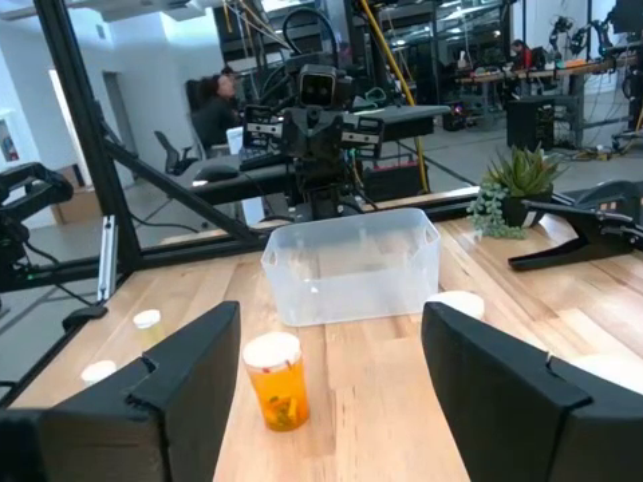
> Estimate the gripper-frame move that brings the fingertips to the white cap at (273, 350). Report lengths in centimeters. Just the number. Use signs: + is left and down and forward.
2.8, 14.0, 19.1
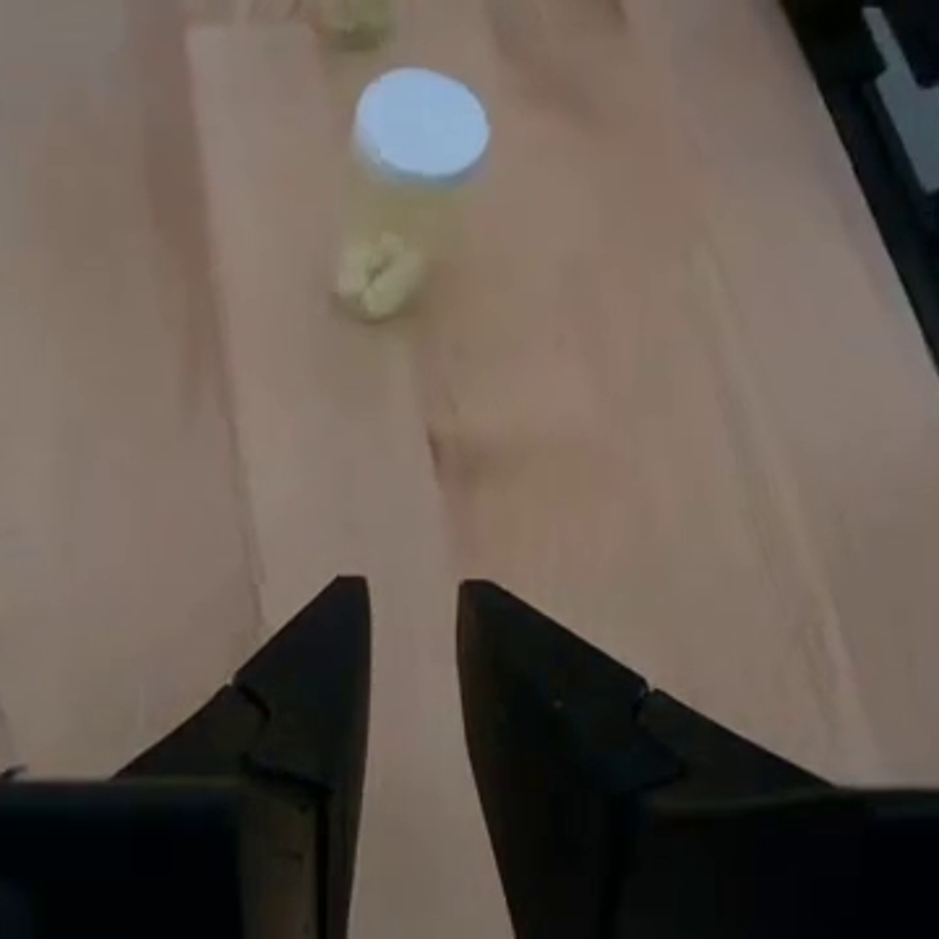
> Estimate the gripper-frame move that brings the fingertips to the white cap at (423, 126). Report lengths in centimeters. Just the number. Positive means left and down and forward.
-0.5, -6.4, 7.9
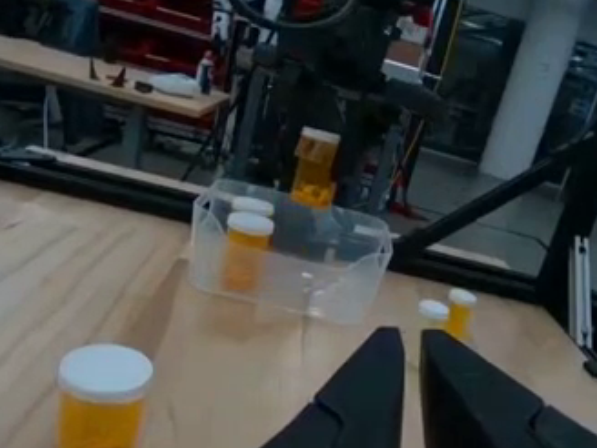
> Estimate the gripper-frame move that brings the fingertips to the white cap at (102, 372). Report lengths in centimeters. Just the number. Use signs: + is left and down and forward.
14.1, 9.6, 15.8
